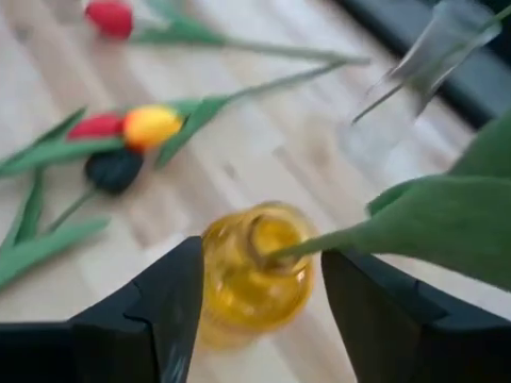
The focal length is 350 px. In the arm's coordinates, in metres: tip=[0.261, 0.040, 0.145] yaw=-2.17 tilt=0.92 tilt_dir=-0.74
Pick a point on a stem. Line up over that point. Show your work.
Stem: at (312, 247)
Where the gripper would land: (234, 293)
Gap right in the image ≈ 0.014 m
Gap up in the image ≈ 0.000 m
Image right, in the arm's axes = (cos(yaw), sin(yaw)) = (cos(-2.17), sin(-2.17)) = (-0.564, -0.826)
Image up, in the arm's axes = (-sin(yaw), cos(yaw)) = (0.826, -0.564)
Move = gap right × image right + gap up × image up = 0.014 × (-0.564, -0.826) + 0.000 × (0.826, -0.564) = (-0.008, -0.012) m
Goal = tip + move = (0.261, 0.040) + (-0.008, -0.012) = (0.253, 0.028) m
Length of the move = √((-0.008)² + (-0.012)²) = 0.014 m
Lined up to begin with (within 0.02 m)? 0.014 < 0.02, so yes
